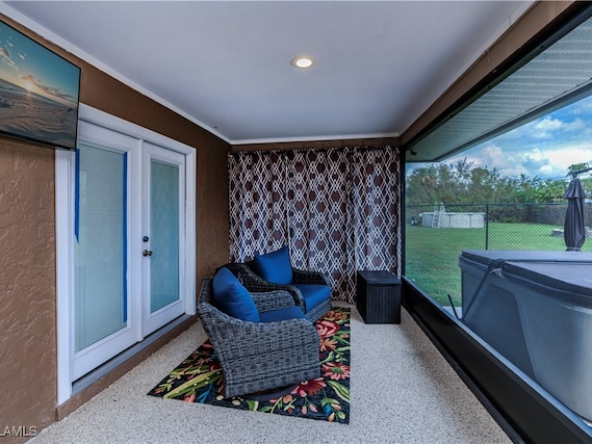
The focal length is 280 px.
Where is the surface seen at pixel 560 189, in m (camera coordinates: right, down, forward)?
(1.50, -0.18, 1.57)

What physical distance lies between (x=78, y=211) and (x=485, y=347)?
312 centimetres

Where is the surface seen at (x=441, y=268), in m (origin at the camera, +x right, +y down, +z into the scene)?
(1.60, 0.51, 3.07)

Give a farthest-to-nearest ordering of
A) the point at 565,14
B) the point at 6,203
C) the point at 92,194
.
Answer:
the point at 92,194, the point at 6,203, the point at 565,14

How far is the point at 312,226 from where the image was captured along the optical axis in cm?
419

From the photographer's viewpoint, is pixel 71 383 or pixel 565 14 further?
pixel 71 383

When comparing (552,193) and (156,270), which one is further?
(156,270)

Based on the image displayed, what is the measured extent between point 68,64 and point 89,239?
1215 mm

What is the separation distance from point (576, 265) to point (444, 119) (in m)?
1.66

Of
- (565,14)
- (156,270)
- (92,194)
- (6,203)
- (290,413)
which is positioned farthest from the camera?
(156,270)

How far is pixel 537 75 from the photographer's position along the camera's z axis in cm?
174

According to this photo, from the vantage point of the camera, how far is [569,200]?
4.97ft

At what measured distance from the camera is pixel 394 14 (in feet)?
5.08

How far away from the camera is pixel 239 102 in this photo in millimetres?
2832

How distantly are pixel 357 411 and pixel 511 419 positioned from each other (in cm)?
91

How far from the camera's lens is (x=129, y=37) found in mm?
1789

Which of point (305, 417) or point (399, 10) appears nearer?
point (399, 10)

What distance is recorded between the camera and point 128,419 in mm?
1821

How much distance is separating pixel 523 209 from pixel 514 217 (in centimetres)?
12

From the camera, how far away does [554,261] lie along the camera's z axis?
1.67m

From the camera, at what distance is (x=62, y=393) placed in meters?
1.84

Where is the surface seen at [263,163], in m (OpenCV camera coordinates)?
(-0.49, -0.89, 4.27)

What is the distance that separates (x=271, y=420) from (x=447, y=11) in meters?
2.64
